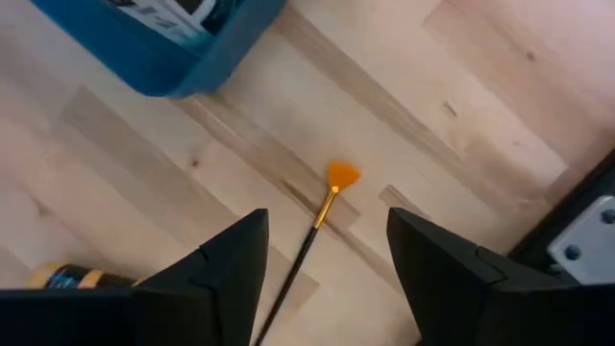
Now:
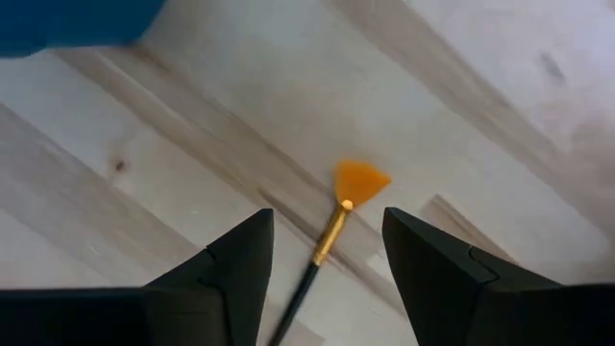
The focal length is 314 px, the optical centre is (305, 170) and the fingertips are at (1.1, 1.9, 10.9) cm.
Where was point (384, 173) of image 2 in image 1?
[357, 170]
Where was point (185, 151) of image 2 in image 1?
[238, 155]
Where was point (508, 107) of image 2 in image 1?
[428, 131]
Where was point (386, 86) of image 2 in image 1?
[357, 118]
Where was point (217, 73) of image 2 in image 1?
[260, 109]
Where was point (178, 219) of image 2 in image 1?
[228, 198]
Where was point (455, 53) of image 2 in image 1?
[396, 100]
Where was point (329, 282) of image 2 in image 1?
[322, 241]
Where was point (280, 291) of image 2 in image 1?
[290, 249]
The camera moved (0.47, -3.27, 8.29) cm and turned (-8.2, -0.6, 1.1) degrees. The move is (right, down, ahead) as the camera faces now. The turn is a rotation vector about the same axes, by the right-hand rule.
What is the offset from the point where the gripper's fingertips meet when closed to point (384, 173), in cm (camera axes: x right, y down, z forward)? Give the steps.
Same point in image 1: (357, 170)
Lens distortion: small
Without the rotation = (357, 170) rotated by (8.2, 0.6, -1.1) degrees = (361, 124)
Disparity in y = 124 - 173 = -49 px
Pixels from centre = 124 - 170 = -46 px
Depth = (focal length * move down - pixels from centre * move ahead) / disparity = (314 * (-3.27) - (-46) * 8.29) / (-49) = (-1026.78 - (-381.34)) / (-49) = -645.44 / (-49) = 13.2 cm
Right of the camera = (x - centre x) * depth / focal length = (384 - 305) * 13.2 / 314 = 3.3 cm
Down from the camera = (y - centre y) * depth / focal length = (173 - 170) * 13.2 / 314 = 0.1 cm
From the fingertips = (right, down, depth) - fingertips = (3.3, 0.1, 13.2) - (1.1, 1.9, 10.9) = (2.2, -1.8, 2.3) cm
If I closed now, would that point be between the fingertips? no
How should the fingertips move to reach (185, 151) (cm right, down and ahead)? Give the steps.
Same point in image 1: (238, 155)
Lens distortion: small
Without the rotation = (238, 155) rotated by (8.2, 0.6, -1.1) degrees = (240, 111)
Disparity in x = 240 - 185 = 55 px
Pixels from centre = 240 - 305 = -65 px
Depth = (focal length * move right - pixels from centre * move ahead) / disparity = (314 * 0.47 - (-65) * 8.29) / 55 = (147.58 - (-538.85)) / 55 = 686.43 / 55 = 12.5 cm
Right of the camera = (x - centre x) * depth / focal length = (185 - 305) * 12.5 / 314 = -4.8 cm
Down from the camera = (y - centre y) * depth / focal length = (151 - 170) * 12.5 / 314 = -0.8 cm
From the fingertips = (right, down, depth) - fingertips = (-4.8, -0.8, 12.5) - (1.1, 1.9, 10.9) = (-5.9, -2.7, 1.6) cm
If I closed now, would that point be between the fingertips? no
